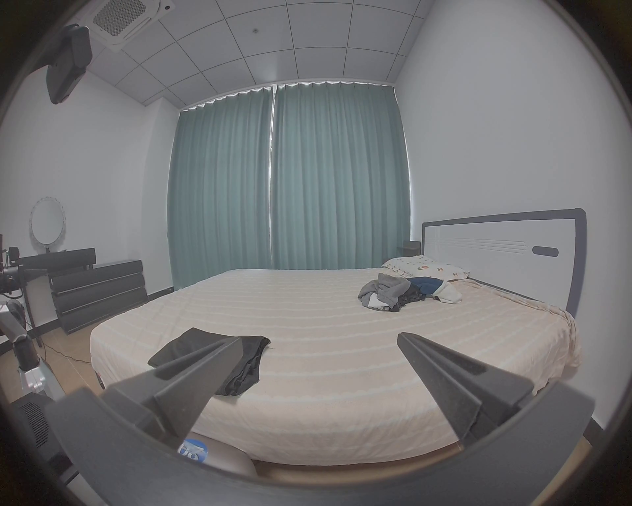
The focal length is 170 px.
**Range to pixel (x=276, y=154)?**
approximately 1863 mm

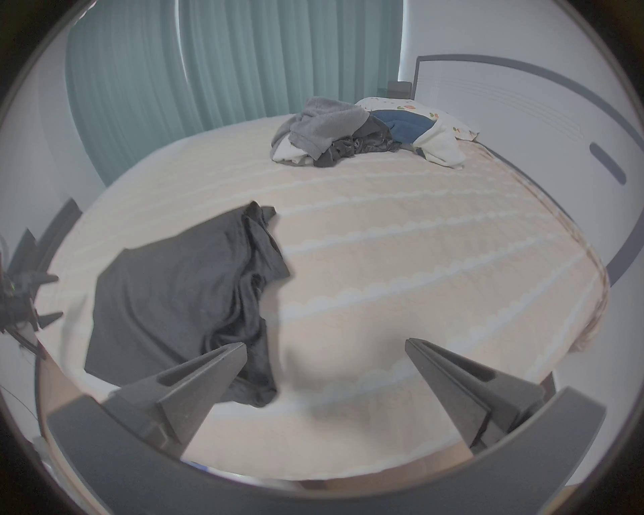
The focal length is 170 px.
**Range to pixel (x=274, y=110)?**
approximately 1130 mm

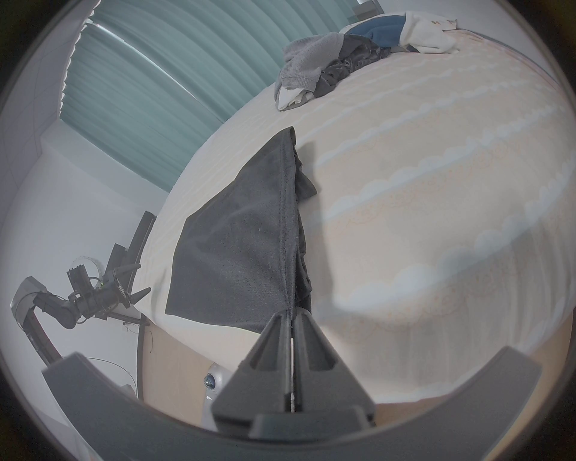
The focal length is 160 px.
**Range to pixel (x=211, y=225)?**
approximately 222 mm

